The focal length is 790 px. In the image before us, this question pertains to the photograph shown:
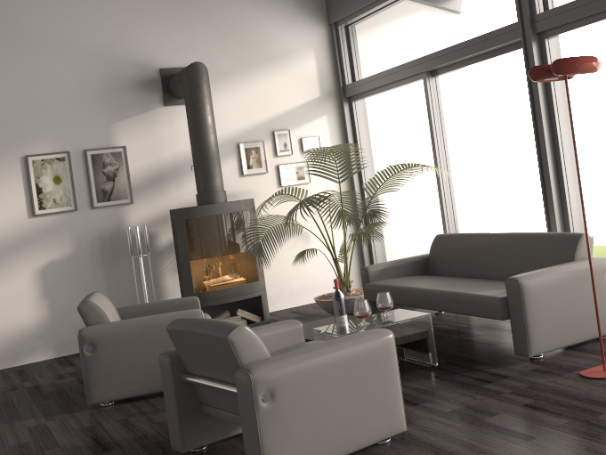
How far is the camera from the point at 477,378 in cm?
473

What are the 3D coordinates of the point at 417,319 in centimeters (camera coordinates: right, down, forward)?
(77, 61, 529)

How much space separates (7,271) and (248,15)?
3572 mm

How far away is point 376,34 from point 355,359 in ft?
20.3

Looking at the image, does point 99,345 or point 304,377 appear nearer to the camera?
point 304,377

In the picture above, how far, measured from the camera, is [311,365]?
3570 millimetres

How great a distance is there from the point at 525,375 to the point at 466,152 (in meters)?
5.36

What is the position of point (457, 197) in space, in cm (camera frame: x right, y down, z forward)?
(190, -37, 959)

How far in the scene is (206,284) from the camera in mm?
7688

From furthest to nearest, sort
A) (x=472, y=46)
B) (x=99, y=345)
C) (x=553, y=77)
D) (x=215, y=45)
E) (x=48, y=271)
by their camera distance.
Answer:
(x=215, y=45)
(x=48, y=271)
(x=472, y=46)
(x=99, y=345)
(x=553, y=77)

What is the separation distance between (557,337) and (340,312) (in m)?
1.44

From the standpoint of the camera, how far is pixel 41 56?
762 centimetres

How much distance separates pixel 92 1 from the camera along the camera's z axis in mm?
7811

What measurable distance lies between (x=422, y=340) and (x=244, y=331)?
76.8 inches

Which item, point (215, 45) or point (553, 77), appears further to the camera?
point (215, 45)

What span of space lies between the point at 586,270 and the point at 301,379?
8.11 feet

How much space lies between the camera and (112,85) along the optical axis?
7889 mm

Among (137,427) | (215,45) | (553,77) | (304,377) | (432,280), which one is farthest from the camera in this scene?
(215,45)

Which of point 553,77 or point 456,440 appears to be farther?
point 553,77

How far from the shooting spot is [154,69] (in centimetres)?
806

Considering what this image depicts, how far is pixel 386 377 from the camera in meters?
3.81

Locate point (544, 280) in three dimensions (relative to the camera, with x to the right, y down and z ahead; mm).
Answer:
(1532, 334, 4953)

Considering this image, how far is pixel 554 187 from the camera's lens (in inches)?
237
